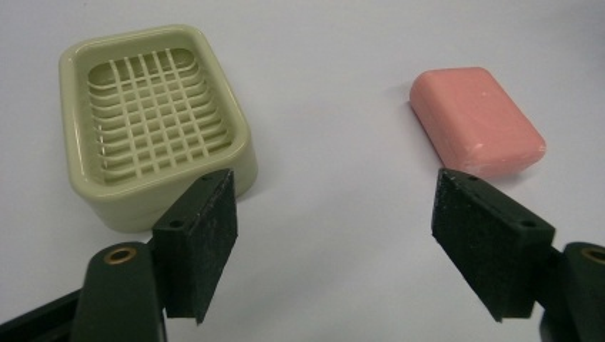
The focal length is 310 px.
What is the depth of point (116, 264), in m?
0.063
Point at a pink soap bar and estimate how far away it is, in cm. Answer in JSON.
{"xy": [488, 141], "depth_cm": 17.3}
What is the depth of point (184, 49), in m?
0.206
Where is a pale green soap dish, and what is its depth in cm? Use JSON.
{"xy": [156, 127], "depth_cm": 18.0}
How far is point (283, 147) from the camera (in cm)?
19.4
